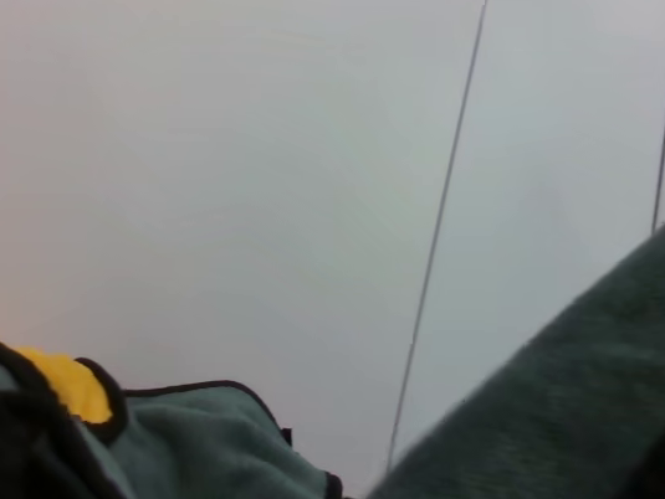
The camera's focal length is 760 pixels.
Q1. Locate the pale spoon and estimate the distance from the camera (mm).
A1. I can't find the pale spoon in this picture.

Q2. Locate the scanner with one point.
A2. I can't find the scanner in this picture.

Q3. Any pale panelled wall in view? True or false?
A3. True.

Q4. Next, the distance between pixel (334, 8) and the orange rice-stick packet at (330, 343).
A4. I can't spot any orange rice-stick packet.

